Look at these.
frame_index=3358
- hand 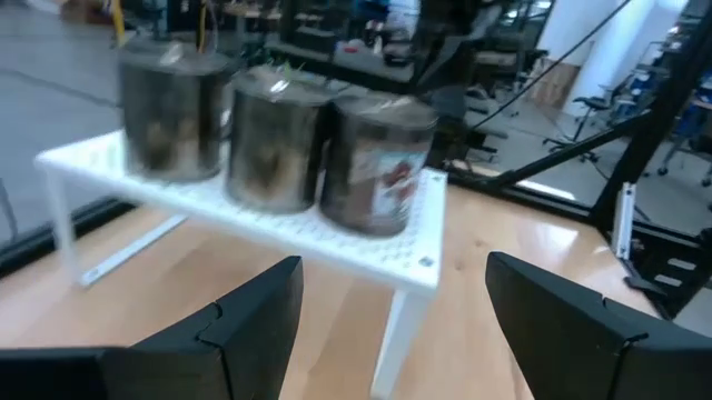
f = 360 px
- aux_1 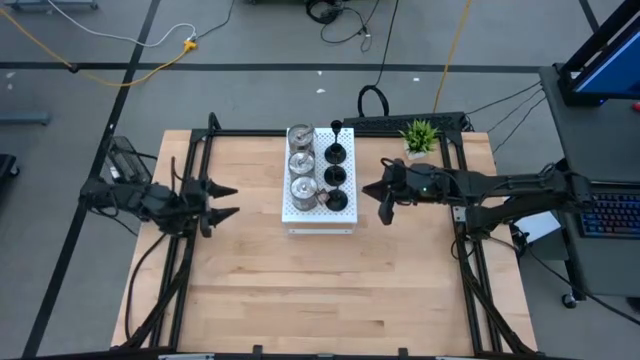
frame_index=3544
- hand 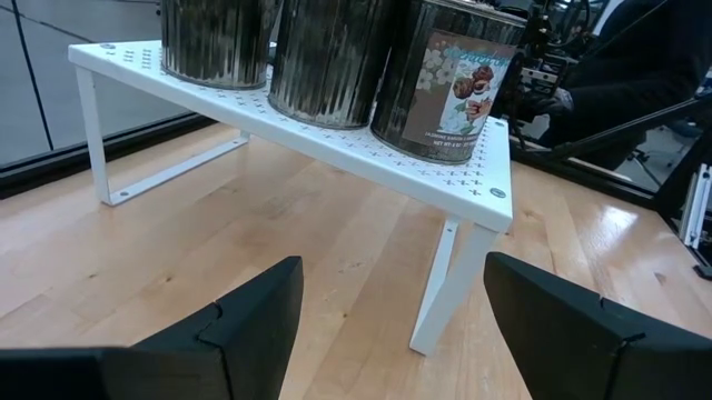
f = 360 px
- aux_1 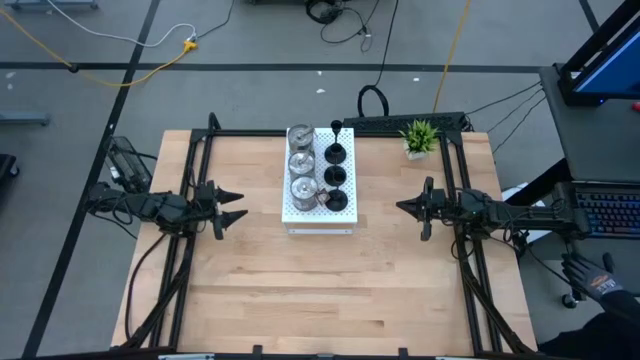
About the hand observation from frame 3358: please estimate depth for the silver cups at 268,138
about 242 millimetres
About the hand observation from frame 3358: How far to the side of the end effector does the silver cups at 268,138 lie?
71 millimetres left
